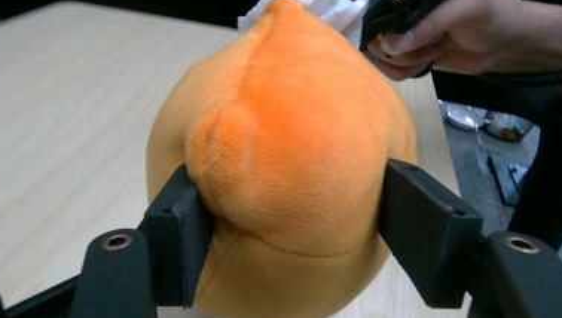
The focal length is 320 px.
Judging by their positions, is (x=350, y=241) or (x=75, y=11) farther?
(x=75, y=11)

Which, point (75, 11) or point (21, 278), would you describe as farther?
point (75, 11)

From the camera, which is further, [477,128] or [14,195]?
[477,128]

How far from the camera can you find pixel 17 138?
0.27 meters

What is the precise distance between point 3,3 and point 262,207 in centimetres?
157.0

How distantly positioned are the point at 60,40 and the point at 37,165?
25.5 centimetres

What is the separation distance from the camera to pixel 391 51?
0.20 meters

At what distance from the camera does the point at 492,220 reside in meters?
1.20

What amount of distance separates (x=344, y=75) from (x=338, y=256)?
0.05m

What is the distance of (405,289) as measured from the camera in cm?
20.3

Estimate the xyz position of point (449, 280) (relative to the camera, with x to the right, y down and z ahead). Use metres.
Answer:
(0.035, 0.025, 0.069)

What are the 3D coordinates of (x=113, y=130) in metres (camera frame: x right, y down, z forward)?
(-0.153, -0.027, 0.288)

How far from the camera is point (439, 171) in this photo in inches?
11.61

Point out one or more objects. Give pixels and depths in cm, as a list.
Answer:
- orange plush (280, 165): 7.5 cm

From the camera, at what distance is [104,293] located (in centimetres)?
5.0

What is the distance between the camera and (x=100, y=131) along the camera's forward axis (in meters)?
0.28

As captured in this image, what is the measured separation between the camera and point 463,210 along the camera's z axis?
0.07 m

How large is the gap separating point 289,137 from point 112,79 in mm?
348
